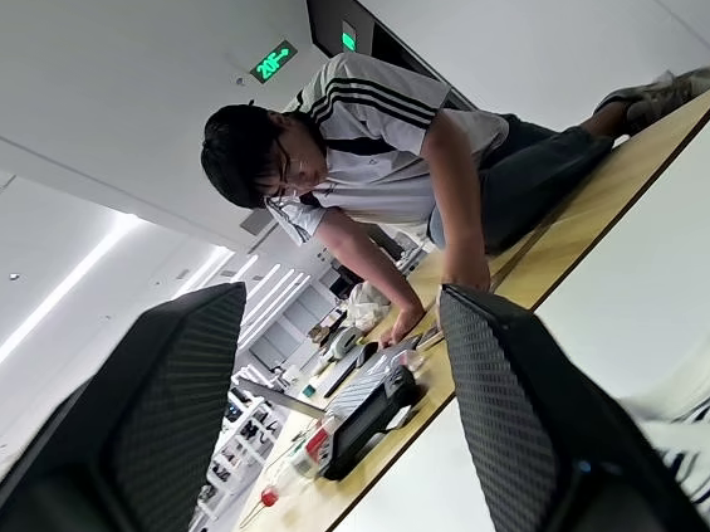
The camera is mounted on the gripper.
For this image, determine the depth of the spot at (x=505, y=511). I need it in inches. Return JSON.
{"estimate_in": 2.6}
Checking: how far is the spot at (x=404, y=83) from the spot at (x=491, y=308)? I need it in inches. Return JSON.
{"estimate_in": 33.7}
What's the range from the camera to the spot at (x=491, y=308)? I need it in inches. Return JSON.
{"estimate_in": 3.0}
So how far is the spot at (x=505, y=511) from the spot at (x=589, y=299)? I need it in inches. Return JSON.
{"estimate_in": 14.9}
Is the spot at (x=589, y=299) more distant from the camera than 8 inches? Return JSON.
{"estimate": true}
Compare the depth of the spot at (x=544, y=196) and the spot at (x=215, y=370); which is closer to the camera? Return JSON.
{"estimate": "spot at (x=215, y=370)"}
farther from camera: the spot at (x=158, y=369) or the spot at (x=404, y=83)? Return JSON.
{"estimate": "spot at (x=404, y=83)"}
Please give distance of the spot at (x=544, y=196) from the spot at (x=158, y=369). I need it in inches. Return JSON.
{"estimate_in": 33.9}
